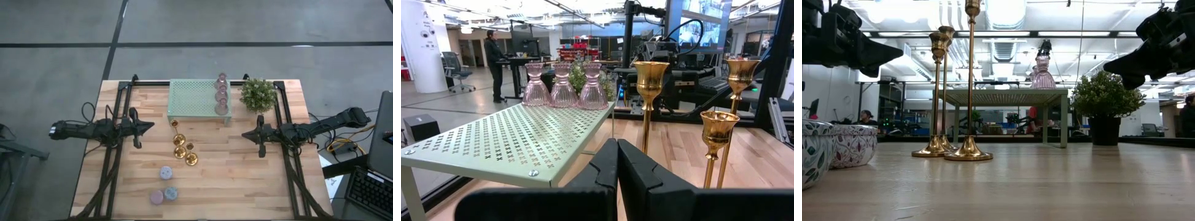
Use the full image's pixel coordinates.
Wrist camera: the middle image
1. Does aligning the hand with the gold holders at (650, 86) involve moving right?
yes
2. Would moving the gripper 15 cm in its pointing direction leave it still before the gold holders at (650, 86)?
no
